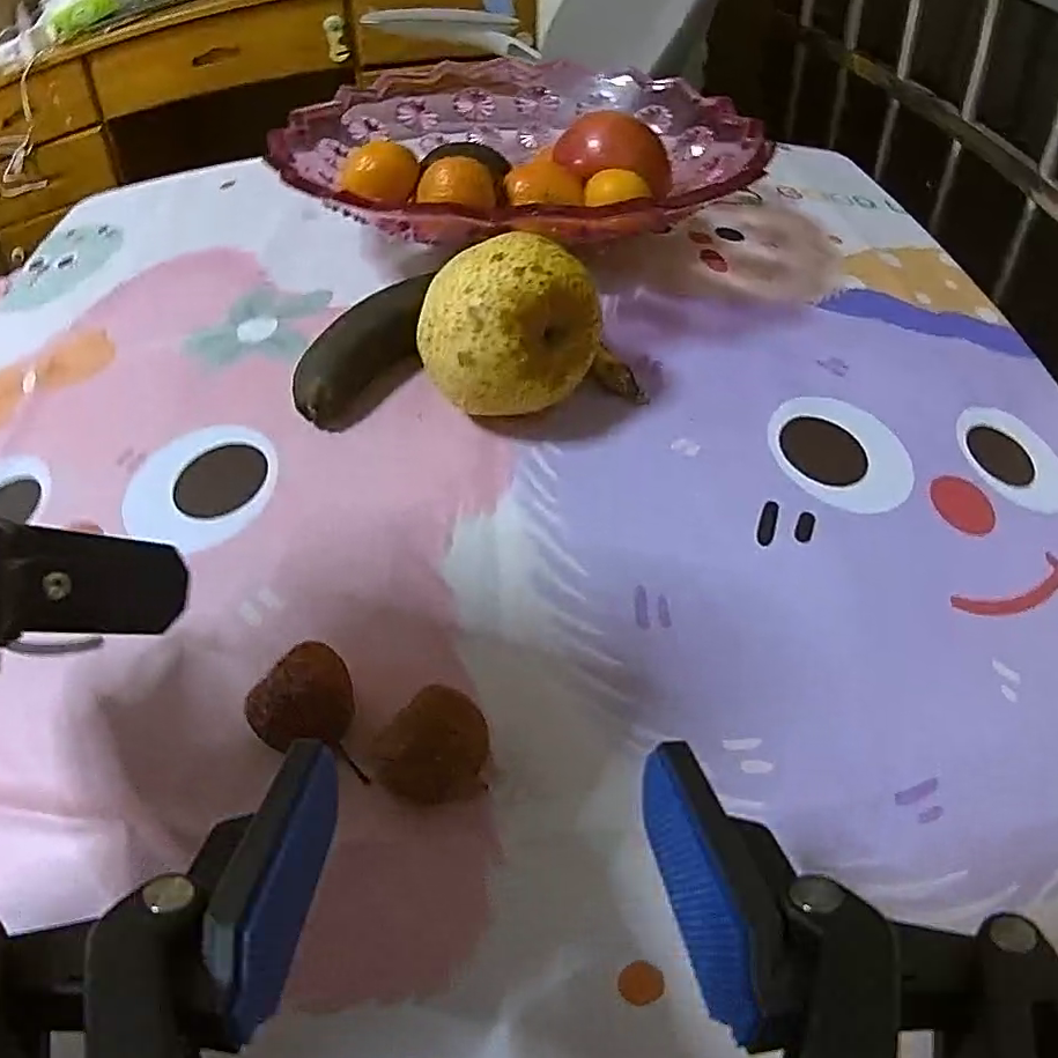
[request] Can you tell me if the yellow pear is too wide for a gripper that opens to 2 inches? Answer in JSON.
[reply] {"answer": true}
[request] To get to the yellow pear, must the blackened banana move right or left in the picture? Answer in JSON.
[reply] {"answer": "right"}
